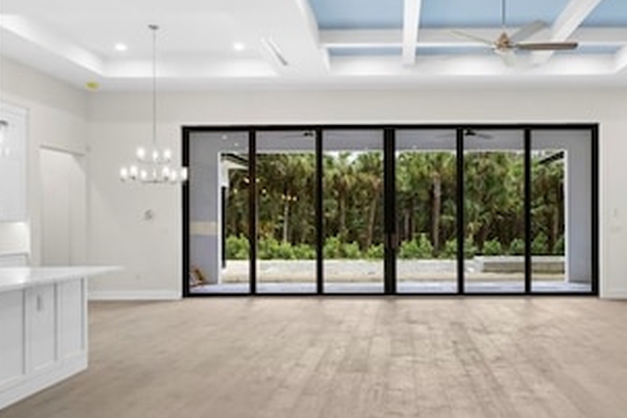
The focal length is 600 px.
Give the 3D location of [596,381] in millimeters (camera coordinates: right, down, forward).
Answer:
(2168, 1313, 4289)

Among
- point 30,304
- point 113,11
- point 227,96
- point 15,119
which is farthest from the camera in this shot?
point 227,96

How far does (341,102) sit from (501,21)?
3.20 meters

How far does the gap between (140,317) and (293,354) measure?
10.7ft

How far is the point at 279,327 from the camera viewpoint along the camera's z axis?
7038mm

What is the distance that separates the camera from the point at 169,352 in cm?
584

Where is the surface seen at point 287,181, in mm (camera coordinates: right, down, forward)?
(-382, -453, 10187)

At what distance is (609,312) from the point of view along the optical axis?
7.52 meters

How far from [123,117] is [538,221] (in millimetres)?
7093

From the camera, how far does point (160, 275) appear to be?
10125mm

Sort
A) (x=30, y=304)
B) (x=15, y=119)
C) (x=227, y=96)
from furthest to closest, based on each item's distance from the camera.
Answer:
(x=227, y=96), (x=15, y=119), (x=30, y=304)

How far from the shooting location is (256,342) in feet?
20.4

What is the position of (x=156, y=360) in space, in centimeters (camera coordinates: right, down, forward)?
(-137, 136, 552)

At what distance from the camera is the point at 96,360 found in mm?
5579

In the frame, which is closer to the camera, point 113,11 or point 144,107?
point 113,11

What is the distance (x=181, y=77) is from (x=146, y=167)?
147cm

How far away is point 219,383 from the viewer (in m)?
4.65

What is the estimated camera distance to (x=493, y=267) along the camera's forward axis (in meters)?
10.3

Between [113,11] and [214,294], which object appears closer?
[113,11]

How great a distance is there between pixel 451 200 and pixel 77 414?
23.0ft

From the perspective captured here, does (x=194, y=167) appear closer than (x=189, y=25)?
No

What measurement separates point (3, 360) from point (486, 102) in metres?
7.59

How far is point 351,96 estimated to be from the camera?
972 cm
